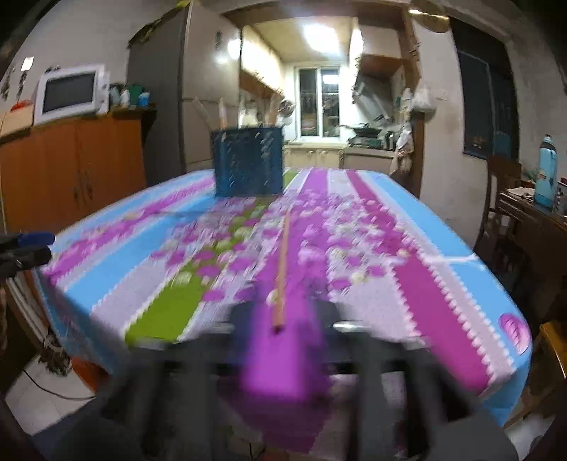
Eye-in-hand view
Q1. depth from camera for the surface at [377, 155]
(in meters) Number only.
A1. 1.56

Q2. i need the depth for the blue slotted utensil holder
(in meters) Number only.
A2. 0.39

